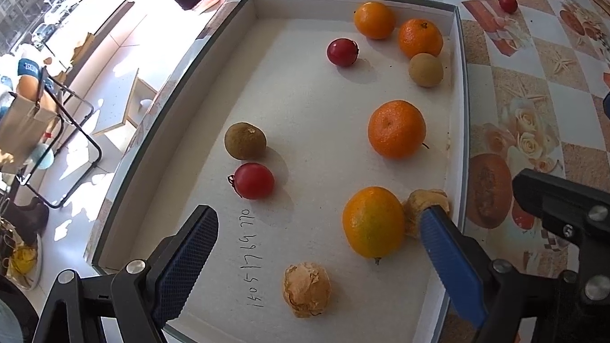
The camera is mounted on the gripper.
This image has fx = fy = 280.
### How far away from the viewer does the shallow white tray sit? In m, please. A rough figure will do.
0.23 m

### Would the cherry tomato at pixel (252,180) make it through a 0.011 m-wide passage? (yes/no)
no

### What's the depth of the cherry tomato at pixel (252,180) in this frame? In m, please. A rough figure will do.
0.16 m

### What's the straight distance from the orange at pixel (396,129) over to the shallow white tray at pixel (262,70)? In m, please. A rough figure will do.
0.13 m

